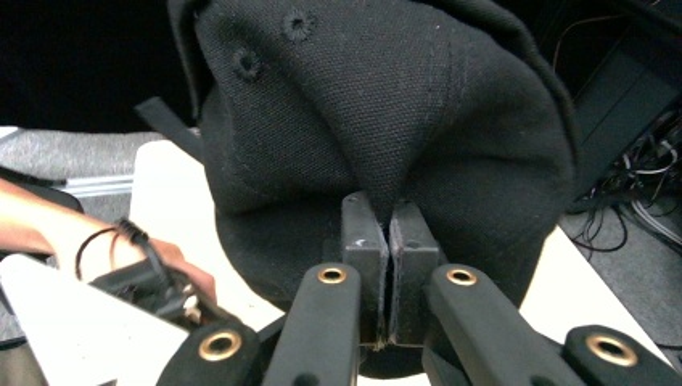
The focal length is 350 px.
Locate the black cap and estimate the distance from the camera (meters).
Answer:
[386,103], 0.082 meters

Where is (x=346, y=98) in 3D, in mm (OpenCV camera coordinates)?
(1, -22, 83)

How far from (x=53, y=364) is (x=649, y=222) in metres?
1.971

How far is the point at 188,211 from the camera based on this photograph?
474 millimetres

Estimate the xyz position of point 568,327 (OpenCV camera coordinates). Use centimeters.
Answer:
(28.4, 16.7, 43.1)

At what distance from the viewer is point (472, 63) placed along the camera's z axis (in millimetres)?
84

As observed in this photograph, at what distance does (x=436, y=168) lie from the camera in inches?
4.17

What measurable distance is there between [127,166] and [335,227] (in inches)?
56.05

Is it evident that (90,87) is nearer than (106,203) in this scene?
Yes

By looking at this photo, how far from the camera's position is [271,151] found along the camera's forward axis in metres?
0.098

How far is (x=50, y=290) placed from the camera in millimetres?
163

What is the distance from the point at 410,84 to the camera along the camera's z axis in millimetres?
82

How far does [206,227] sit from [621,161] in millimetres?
1472

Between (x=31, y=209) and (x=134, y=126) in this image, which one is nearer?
(x=31, y=209)

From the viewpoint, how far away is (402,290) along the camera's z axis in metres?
0.077

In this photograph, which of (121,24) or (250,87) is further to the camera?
(121,24)

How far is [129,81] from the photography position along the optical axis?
1.037 metres
